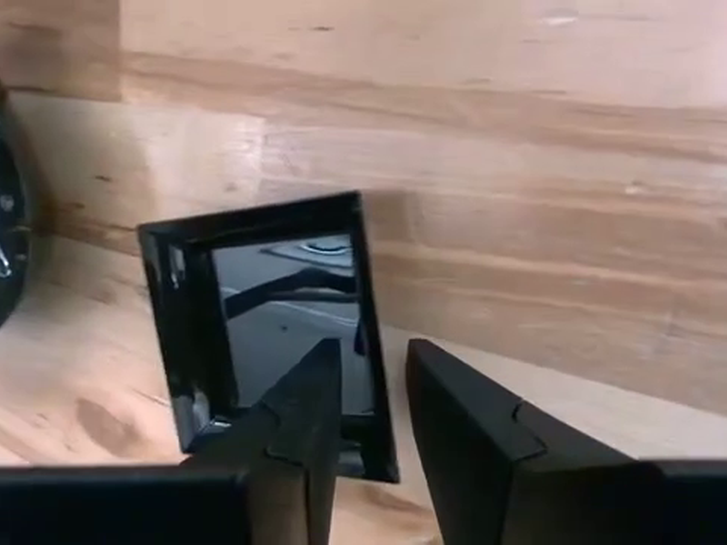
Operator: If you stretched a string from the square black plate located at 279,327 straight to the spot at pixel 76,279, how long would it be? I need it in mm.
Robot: 87
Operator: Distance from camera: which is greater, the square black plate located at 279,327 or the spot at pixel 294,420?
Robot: square black plate located at 279,327
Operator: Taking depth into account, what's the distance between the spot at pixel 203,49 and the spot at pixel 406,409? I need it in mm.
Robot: 104
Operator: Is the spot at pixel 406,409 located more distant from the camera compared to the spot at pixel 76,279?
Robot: No
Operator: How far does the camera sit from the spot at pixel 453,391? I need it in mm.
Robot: 79
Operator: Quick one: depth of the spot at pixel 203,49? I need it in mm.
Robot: 124
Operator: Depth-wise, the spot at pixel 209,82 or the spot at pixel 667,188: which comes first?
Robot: spot at pixel 667,188
